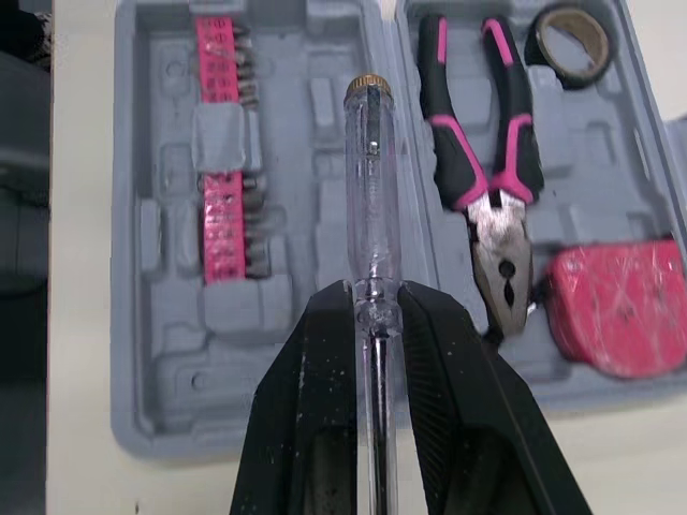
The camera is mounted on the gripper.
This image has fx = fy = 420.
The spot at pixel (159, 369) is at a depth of 164 mm.
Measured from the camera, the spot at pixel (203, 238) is 173 mm away.
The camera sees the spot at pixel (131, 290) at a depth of 163 mm.
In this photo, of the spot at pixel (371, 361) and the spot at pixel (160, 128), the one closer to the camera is the spot at pixel (371, 361).
